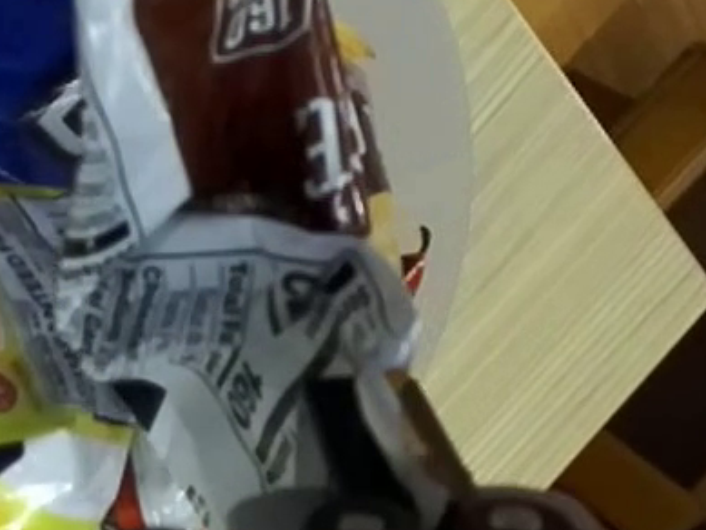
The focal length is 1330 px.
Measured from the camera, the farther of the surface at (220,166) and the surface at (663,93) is the surface at (663,93).
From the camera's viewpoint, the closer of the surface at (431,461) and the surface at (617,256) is the surface at (431,461).
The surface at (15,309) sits 181 mm from the camera.
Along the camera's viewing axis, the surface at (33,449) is 177 mm out.
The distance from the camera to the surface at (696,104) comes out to 1599 mm.
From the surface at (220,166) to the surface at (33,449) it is 48 mm.
